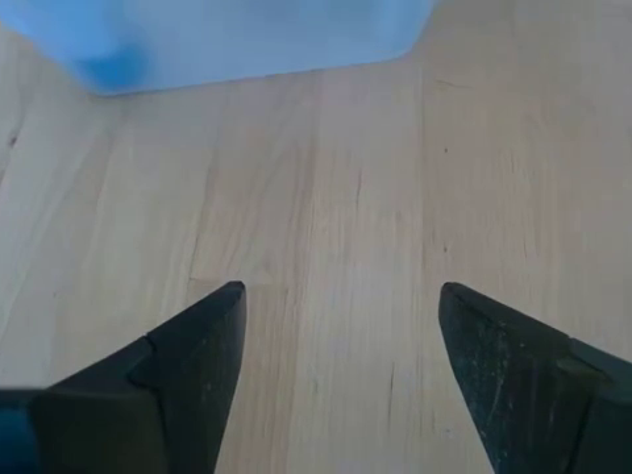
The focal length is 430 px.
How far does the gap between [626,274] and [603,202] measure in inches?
1.26

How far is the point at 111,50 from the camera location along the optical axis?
0.175 m

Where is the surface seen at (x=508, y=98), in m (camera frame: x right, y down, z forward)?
(0.090, -0.065, 0.201)

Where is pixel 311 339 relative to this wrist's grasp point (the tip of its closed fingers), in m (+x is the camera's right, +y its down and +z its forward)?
(-0.010, 0.021, 0.055)

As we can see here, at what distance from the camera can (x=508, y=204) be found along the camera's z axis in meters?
0.183

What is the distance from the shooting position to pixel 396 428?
15.4cm

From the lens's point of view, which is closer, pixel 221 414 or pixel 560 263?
pixel 221 414

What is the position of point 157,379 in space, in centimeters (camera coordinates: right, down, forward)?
(-2.3, 2.1, 6.1)

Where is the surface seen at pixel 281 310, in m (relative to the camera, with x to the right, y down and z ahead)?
(-0.014, 0.029, 0.168)

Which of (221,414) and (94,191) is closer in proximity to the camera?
(221,414)

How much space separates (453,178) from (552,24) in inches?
4.12

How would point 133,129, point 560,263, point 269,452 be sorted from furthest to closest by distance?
point 133,129
point 560,263
point 269,452

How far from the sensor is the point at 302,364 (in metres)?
0.162

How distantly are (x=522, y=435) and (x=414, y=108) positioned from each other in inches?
6.21

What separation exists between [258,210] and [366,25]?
0.302 ft

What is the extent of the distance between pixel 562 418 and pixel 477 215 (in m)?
0.128

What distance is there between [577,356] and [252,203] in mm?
139

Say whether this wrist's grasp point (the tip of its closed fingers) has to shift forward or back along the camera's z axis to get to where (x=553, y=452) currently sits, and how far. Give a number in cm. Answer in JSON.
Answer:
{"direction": "back", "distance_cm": 4.4}

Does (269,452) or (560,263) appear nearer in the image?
(269,452)

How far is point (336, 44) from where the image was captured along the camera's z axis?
19.2 cm

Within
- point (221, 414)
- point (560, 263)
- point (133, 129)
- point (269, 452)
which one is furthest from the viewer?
point (133, 129)

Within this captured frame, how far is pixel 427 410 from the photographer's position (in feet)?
0.513

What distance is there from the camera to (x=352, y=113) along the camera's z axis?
7.82 inches

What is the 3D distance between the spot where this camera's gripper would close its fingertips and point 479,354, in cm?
3.5

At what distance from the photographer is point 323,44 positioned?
0.191 m

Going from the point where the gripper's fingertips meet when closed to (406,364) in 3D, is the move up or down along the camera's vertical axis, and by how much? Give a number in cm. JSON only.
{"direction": "down", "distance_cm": 3.0}

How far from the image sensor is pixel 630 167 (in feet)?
0.619
